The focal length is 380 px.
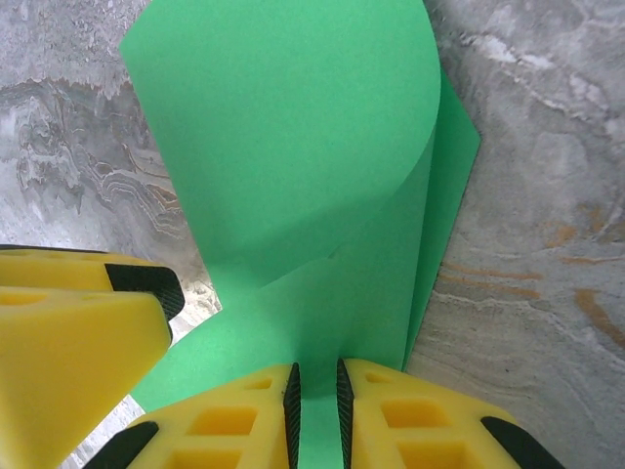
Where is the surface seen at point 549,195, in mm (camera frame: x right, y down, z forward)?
(44, -7, 70)

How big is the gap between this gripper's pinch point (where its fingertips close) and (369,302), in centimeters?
2.3

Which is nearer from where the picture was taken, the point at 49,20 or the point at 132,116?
the point at 132,116

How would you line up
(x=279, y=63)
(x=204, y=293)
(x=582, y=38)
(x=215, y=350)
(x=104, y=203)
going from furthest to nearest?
(x=104, y=203)
(x=204, y=293)
(x=215, y=350)
(x=279, y=63)
(x=582, y=38)

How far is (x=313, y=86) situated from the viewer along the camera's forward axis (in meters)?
0.095

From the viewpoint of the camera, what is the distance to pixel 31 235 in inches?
10.20

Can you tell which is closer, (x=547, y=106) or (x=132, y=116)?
(x=547, y=106)

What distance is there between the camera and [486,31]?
7.2cm

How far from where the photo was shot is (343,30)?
88mm

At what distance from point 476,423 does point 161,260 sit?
0.133m

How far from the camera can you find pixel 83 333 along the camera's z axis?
0.077 metres

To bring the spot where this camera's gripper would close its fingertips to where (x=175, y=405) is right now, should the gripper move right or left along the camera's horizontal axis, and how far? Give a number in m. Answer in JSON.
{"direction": "left", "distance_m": 0.027}

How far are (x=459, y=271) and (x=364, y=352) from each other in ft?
0.105

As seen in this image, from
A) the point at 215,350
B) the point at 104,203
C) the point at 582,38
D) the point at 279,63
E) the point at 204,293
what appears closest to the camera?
the point at 582,38

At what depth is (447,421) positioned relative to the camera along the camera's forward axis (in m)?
0.064

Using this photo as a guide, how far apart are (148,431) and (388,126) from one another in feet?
0.247

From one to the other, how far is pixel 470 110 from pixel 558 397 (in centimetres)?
5.9

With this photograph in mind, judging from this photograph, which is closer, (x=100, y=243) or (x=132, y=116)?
(x=132, y=116)

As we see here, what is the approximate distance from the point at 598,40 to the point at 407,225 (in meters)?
0.046

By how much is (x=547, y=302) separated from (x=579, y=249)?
1.2 centimetres

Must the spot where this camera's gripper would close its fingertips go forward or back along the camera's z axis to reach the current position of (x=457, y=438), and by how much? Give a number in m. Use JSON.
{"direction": "back", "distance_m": 0.035}

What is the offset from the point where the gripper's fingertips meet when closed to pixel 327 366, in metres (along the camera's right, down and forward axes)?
(0.003, 0.000, 0.008)

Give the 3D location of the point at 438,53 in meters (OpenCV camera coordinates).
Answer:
(0.026, -0.037, 0.078)

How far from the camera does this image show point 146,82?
0.141 meters

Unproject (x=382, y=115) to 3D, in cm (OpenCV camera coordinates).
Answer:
(1.5, -2.7, 8.6)

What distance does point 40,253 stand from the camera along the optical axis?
127 millimetres

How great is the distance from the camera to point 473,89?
0.075m
